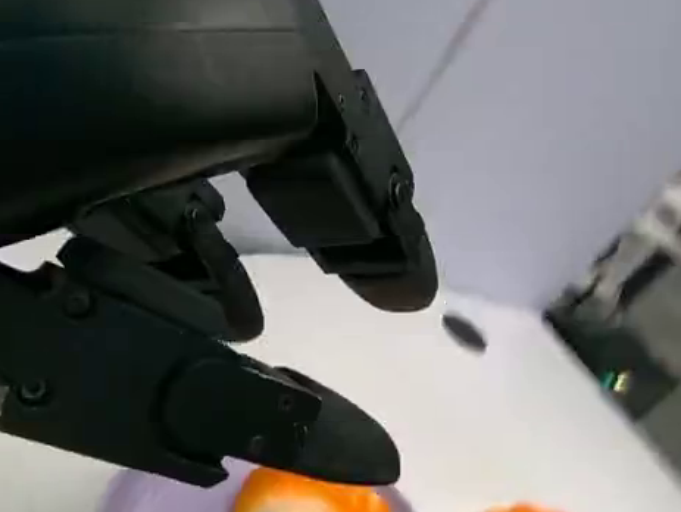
1. Camera-to-surface at (144, 483) range?
It's roughly 282 mm from the lens.
2. Looking at this photo, is the surface at (24, 509) farther from the camera than the surface at (272, 296)?
No
3. Which is closer: the surface at (412, 498), the surface at (625, 24)?
I'd say the surface at (412, 498).
4. What is the distance between the surface at (272, 296) and the surface at (662, 511), measured point to point?
402 mm
5. Tell me which of the surface at (493, 340) and the surface at (662, 511) sits nearer to the lens.
Closer: the surface at (662, 511)
